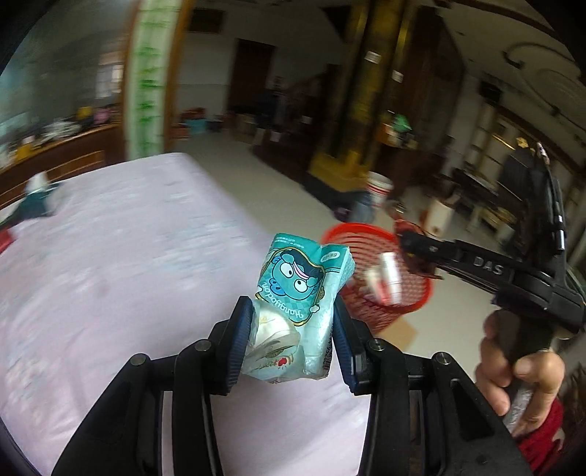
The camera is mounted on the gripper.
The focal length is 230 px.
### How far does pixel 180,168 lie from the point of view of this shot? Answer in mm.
About 559 millimeters.

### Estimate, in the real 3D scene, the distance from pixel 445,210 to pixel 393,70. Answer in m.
About 1.591 meters.

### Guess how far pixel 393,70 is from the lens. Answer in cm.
About 139.9 centimeters.

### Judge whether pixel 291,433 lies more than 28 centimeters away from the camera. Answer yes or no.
No.

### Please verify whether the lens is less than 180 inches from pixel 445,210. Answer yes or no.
Yes.

